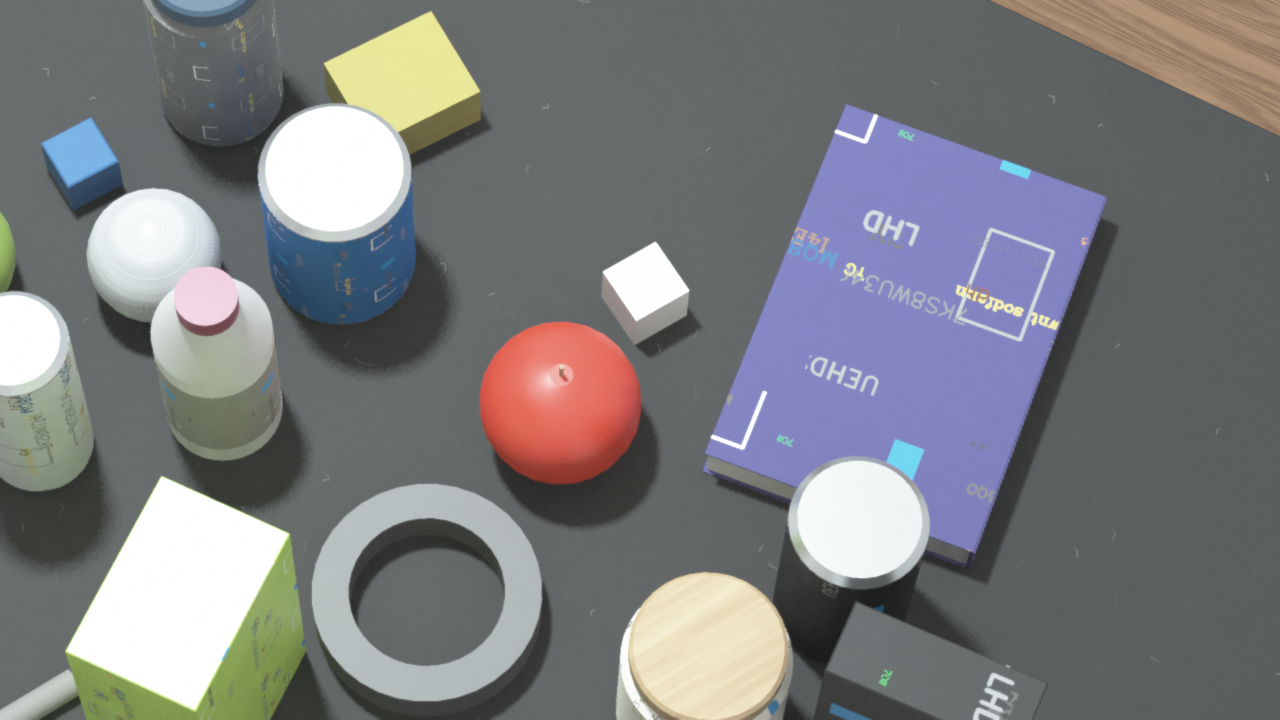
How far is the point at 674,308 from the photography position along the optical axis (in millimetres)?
2029

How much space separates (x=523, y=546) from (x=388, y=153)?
7.96 inches

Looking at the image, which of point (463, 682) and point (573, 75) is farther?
point (573, 75)

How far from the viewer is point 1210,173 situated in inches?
82.20

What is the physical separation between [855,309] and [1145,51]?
1035 millimetres

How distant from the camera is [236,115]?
2.04m

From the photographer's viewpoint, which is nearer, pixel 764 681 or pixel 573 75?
pixel 764 681

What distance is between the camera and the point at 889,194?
2.05 meters

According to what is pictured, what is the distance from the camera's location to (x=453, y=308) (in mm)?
2045

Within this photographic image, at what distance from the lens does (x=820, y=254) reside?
203.5 centimetres

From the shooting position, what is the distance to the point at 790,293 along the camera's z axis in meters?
2.03

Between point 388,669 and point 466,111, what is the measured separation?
30.4cm

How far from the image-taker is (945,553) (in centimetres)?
199.8

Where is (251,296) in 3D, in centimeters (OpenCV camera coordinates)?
(-18.5, -3.0, 193.0)

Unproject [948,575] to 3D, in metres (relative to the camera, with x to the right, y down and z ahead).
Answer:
(0.153, 0.107, 1.999)

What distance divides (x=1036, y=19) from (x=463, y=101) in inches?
40.82

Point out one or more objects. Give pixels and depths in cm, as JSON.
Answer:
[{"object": "bottle", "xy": [217, 365], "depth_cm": 191.4}]
